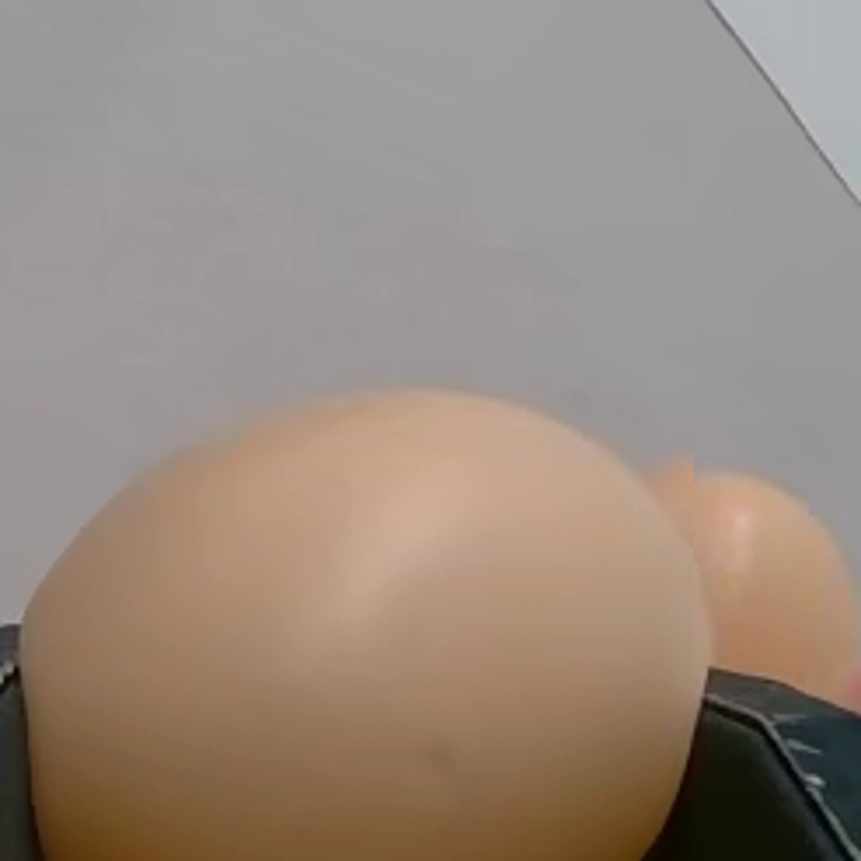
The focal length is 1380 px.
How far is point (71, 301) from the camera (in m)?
0.243
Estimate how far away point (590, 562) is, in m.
0.085
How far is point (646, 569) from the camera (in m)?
0.087
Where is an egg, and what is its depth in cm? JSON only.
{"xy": [367, 660], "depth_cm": 7.9}
